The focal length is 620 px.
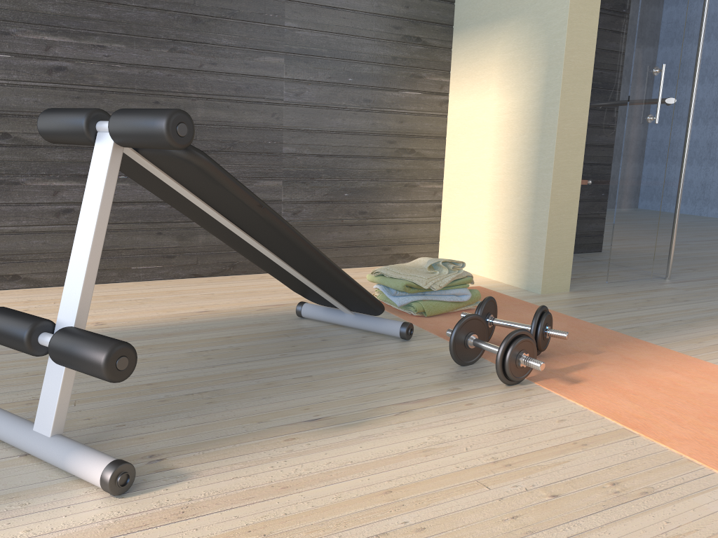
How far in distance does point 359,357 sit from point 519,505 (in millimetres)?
905

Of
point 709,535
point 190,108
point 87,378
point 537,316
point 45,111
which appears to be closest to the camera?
point 709,535

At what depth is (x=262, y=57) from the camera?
3.10 meters

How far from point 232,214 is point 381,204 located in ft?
6.64

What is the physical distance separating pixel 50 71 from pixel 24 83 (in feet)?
0.38

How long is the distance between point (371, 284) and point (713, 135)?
21.1 feet

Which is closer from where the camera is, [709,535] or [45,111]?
[709,535]

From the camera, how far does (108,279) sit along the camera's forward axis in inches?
116

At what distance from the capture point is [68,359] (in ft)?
4.03

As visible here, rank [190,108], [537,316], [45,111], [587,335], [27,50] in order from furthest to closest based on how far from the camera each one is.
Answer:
[190,108] > [27,50] > [587,335] > [537,316] > [45,111]

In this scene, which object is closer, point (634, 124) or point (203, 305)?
point (203, 305)

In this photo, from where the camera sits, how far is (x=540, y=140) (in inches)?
120

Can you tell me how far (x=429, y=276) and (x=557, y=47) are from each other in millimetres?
1275

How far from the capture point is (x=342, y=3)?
325cm

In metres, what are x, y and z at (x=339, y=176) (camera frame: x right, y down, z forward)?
(-0.11, -0.51, 3.43)

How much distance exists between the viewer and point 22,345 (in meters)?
1.31

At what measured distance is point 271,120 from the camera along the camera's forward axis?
319 centimetres

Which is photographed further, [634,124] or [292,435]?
[634,124]

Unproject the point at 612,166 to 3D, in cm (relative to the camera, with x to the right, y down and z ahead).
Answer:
(160, -65, 392)

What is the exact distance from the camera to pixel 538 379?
193 cm

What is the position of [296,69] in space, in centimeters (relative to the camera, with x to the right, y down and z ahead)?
(-32, -103, 320)

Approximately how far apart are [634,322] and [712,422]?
1027mm

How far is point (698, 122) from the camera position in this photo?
7.79 meters
